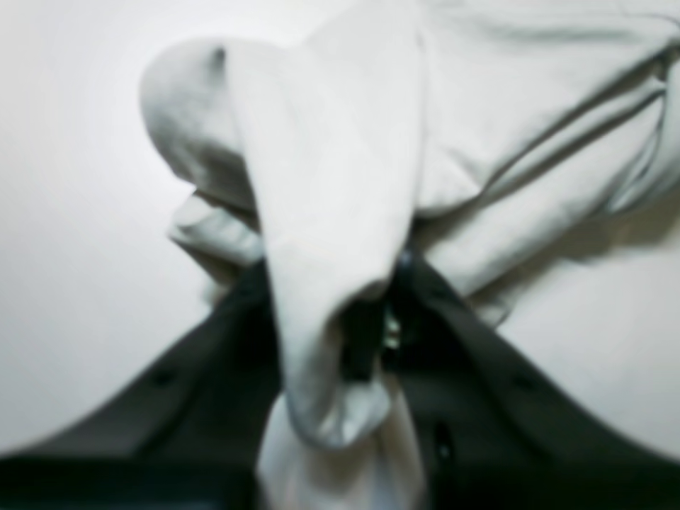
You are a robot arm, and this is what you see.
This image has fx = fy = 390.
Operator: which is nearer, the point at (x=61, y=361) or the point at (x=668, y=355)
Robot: The point at (x=61, y=361).
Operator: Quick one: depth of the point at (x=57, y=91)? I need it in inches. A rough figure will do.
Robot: 6 in.
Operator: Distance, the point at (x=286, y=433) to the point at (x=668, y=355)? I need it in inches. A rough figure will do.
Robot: 7 in.
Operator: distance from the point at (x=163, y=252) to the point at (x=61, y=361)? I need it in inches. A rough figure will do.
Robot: 2 in.
